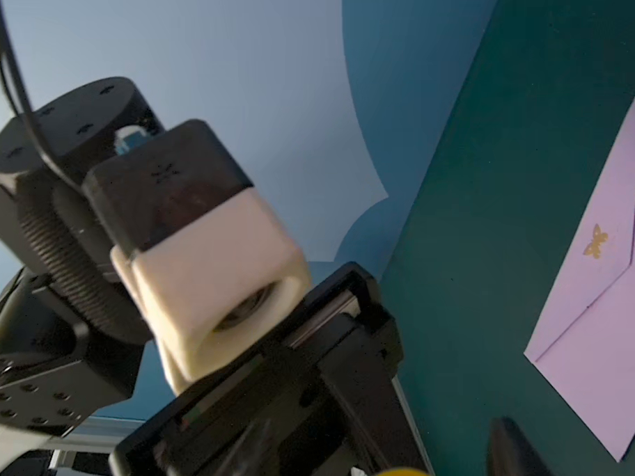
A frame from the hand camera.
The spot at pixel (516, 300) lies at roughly 43 centimeters from the camera.
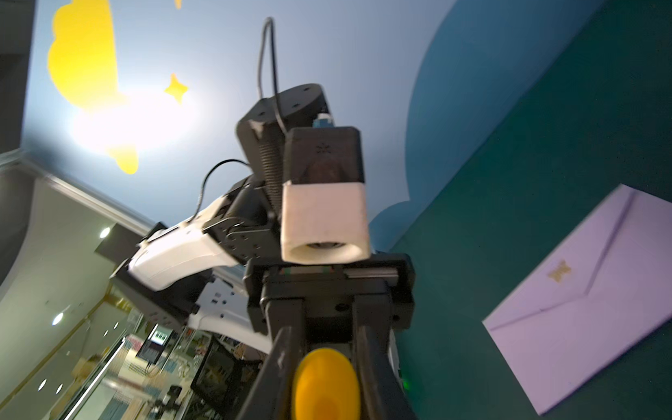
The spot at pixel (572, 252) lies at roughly 33 centimeters from the camera.
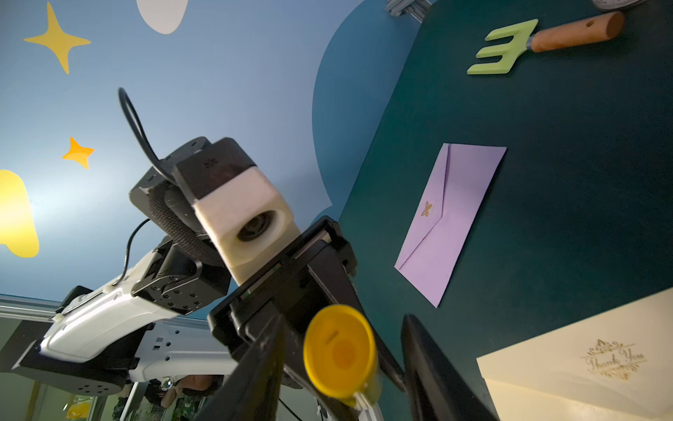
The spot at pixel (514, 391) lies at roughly 22 centimeters from the camera.
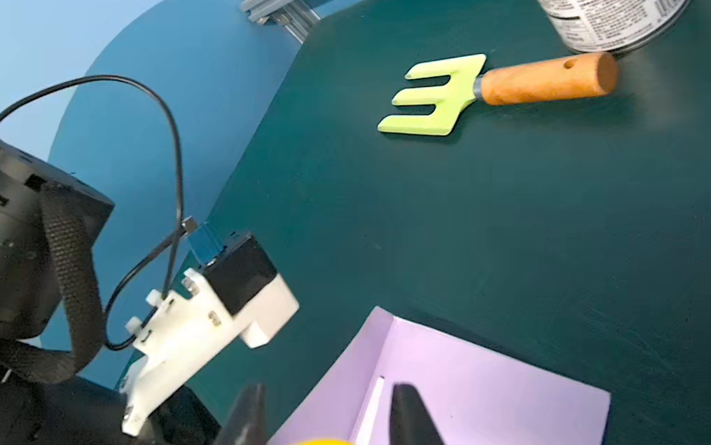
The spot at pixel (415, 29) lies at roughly 47 centimeters from the camera.
